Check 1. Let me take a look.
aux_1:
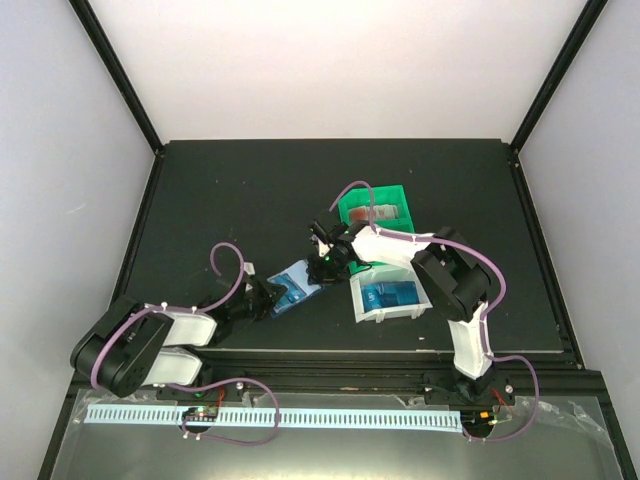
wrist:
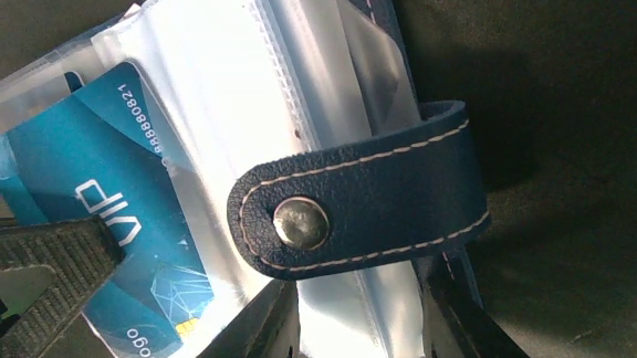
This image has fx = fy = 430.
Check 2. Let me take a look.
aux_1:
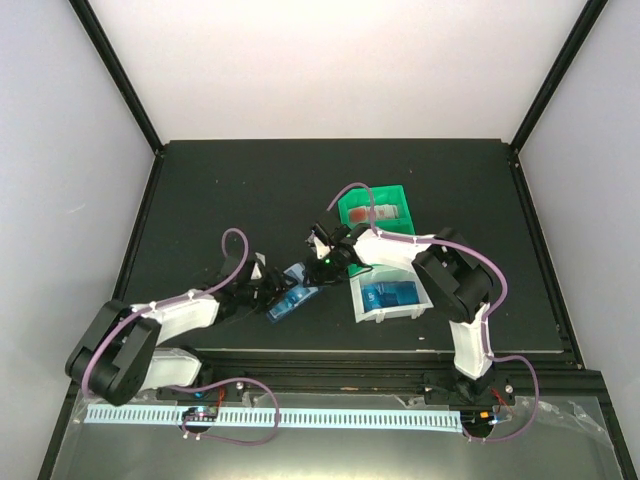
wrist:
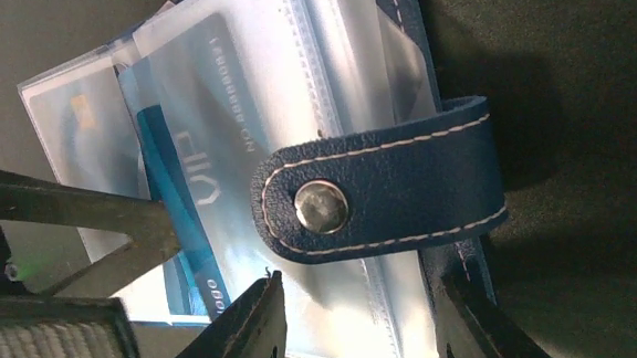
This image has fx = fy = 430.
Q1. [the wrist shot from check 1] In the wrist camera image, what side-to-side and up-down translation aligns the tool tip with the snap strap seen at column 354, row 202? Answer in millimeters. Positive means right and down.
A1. (-2, -34)

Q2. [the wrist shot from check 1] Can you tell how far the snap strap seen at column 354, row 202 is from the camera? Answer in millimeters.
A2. 69

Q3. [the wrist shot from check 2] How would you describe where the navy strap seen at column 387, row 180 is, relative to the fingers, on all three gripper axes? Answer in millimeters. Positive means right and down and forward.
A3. (4, -36, -10)

